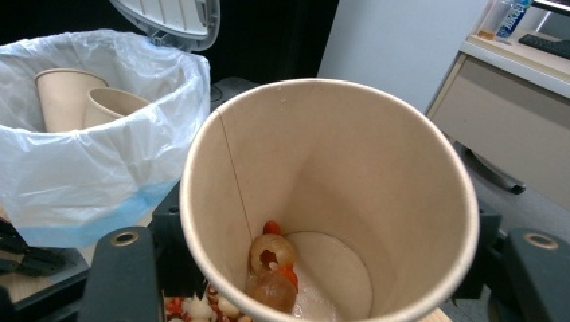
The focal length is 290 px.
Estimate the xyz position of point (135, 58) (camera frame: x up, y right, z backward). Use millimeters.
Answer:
(128, -186, -363)

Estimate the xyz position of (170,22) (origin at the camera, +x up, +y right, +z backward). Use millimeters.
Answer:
(167, -136, -348)

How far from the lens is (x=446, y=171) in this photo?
0.254 feet

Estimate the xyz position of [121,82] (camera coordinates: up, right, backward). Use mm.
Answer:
(106, -218, -390)

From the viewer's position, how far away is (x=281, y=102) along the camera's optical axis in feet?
0.322

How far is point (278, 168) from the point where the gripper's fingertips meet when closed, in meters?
0.017

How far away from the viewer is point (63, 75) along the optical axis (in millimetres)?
314

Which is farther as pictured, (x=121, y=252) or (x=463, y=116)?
(x=463, y=116)

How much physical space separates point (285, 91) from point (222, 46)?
169.9 centimetres

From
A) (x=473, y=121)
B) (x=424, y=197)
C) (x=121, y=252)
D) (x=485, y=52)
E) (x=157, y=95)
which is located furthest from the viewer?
(x=473, y=121)

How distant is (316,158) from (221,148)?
0.050 m

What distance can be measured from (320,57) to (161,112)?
135.8 centimetres

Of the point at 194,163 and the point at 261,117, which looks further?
the point at 261,117

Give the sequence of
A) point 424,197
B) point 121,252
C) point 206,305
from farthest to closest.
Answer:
point 206,305
point 424,197
point 121,252

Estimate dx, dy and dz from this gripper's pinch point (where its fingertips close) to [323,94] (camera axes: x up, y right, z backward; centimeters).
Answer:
(2.9, 0.4, 1.3)

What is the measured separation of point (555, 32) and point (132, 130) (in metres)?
1.986

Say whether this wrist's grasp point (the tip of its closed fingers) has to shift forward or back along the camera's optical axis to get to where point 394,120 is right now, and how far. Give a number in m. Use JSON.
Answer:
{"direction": "back", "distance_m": 0.021}

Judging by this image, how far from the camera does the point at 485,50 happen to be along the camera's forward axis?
1.122m

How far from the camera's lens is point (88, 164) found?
0.772ft

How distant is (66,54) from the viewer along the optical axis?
0.346 metres

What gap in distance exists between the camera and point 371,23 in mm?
1468

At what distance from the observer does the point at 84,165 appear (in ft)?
0.767

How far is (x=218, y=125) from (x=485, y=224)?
0.074m

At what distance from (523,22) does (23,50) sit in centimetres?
181.8

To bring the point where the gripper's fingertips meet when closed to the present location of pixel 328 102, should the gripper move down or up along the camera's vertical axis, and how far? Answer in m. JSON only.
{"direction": "up", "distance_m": 0.027}

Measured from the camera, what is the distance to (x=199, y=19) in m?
0.309
